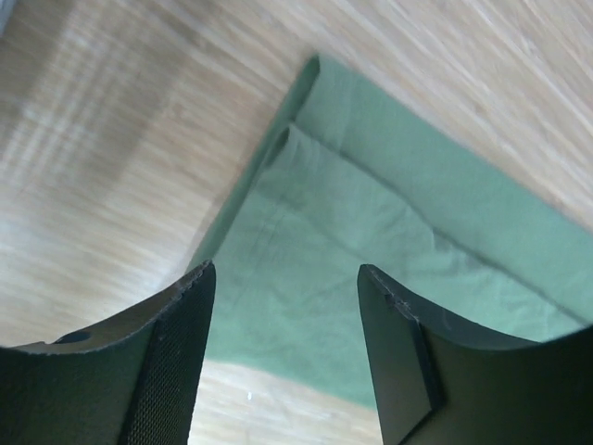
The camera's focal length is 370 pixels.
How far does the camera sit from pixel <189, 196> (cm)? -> Somewhere near 19.6cm.
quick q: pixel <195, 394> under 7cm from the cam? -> Nope.
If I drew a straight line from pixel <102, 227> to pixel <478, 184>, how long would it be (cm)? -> That's roughly 22.8cm.
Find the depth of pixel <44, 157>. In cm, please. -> About 17.3cm from the camera.
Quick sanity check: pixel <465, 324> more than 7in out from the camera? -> Nope.
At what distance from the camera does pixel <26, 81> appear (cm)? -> Looks like 16.2cm.
